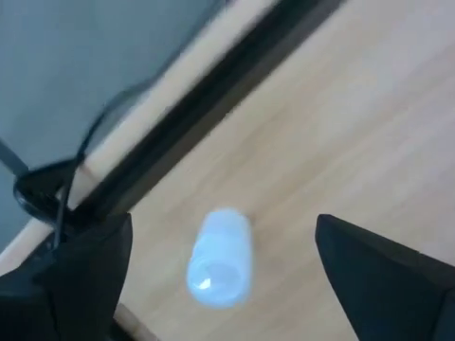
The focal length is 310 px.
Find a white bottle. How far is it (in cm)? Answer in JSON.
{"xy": [219, 271], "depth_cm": 15.0}
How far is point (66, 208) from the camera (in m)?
0.250
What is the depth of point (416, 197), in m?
0.186
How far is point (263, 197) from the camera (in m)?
0.201
